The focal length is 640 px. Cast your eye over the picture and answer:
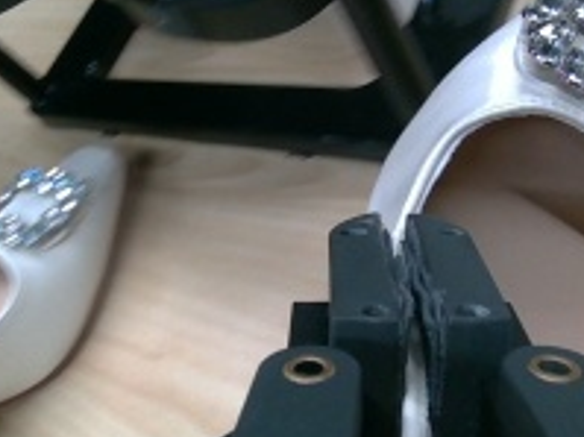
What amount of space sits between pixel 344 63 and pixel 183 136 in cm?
8.7

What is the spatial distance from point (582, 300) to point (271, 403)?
5.28 inches

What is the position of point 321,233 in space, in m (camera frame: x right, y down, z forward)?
(0.012, 0.006, 0.255)

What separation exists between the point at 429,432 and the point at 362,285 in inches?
0.82

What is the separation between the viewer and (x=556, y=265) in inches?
6.79

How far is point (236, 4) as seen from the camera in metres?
0.18

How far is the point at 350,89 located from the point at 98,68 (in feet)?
0.58

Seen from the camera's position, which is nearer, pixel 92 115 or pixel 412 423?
pixel 412 423

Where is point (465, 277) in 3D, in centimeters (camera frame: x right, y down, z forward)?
(2.4, 0.8, 8.5)

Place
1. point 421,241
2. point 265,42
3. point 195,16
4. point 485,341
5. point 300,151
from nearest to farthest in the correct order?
point 485,341 < point 421,241 < point 195,16 < point 300,151 < point 265,42

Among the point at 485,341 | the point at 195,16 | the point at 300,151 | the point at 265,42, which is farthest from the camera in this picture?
the point at 265,42

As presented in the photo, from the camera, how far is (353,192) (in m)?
0.26

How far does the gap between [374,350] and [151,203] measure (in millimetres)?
250

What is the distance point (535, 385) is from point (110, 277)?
0.854 ft

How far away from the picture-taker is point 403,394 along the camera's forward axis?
80 millimetres

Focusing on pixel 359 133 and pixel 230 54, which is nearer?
pixel 359 133

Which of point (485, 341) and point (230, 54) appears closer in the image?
point (485, 341)

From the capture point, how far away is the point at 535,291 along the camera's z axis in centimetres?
17.3

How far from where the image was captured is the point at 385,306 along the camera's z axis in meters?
0.08

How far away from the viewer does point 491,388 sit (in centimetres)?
7.3

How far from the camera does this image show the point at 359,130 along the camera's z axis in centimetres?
25.6

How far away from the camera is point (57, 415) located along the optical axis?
0.905 ft

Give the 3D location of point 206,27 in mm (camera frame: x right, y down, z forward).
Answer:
(-24, -56, 191)
